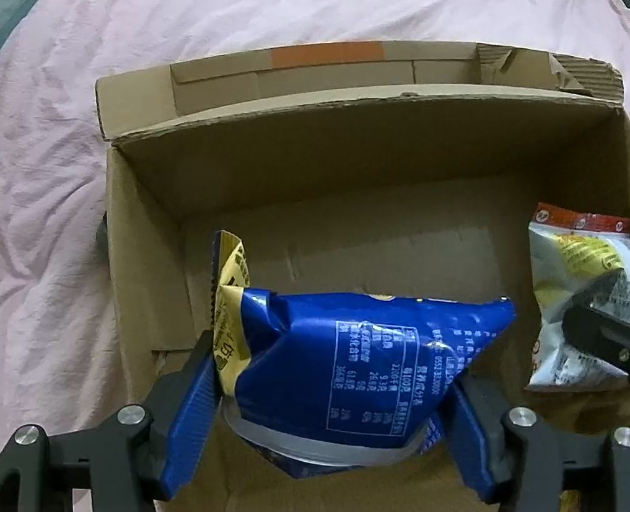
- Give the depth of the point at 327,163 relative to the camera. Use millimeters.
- Its depth is about 193 millimeters.
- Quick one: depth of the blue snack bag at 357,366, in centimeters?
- Somewhere near 8.6 centimeters.
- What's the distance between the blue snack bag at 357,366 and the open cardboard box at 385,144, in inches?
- Around 5.0 inches, point to point.
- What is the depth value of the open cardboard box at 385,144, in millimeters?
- Depth: 180 millimeters.
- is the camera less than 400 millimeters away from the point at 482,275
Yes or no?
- yes
